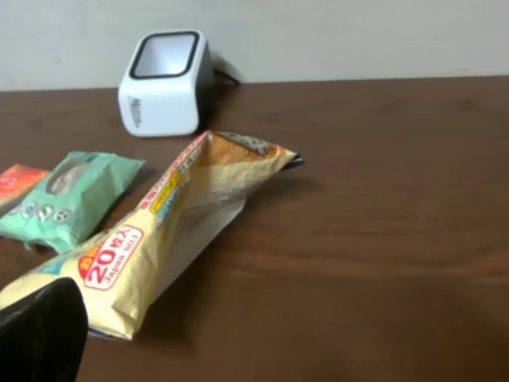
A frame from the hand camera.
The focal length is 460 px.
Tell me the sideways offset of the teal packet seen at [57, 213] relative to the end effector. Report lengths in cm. left: 20.0
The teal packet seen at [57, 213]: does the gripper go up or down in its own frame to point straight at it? down
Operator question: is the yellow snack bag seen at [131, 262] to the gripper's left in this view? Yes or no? yes
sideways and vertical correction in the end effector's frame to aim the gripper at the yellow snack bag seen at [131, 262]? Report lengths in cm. left: 9.8, then down: 8.8
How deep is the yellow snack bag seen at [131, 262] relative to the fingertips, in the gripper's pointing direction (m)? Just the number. 0.128
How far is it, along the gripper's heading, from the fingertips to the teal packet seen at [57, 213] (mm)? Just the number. 232
